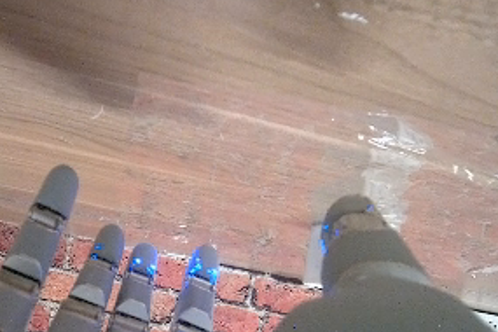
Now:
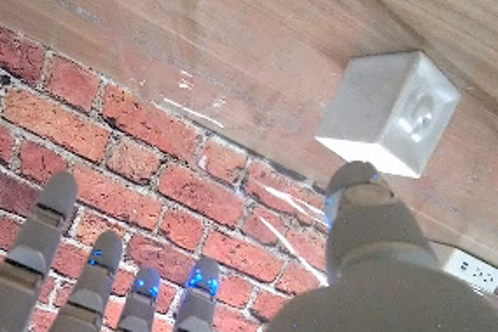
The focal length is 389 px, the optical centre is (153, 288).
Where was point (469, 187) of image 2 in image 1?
[451, 273]
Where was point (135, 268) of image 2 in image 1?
out of view
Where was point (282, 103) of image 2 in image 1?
[275, 245]
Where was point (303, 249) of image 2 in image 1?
out of view
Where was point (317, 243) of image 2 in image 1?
out of view
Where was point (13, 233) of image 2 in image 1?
out of view
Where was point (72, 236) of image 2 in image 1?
out of view
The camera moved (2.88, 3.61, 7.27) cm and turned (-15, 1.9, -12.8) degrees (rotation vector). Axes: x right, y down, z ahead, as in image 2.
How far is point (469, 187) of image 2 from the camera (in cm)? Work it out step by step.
Match in image 1: (451, 273)
Lens distortion: small, but non-square pixels can throw off triangulation
Depth ≈ 41.6 cm
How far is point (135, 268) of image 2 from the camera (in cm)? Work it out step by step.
Match in image 1: out of view, so can't triangulate
Depth ≈ 77.8 cm
